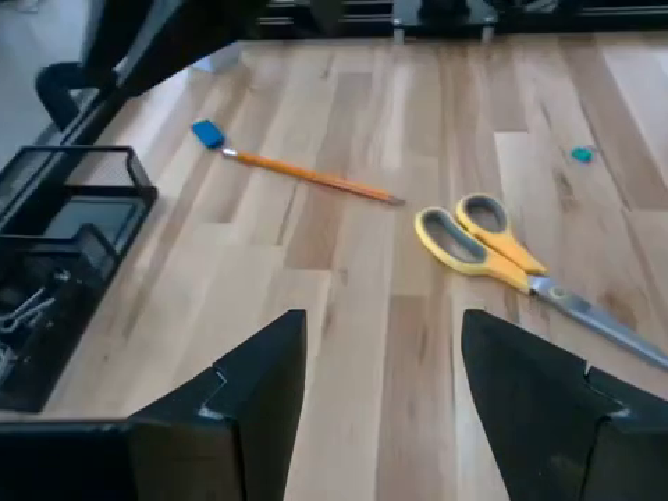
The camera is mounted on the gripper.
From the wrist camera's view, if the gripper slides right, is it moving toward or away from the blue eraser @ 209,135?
Away from.
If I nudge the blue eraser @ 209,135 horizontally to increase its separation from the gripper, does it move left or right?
Left.
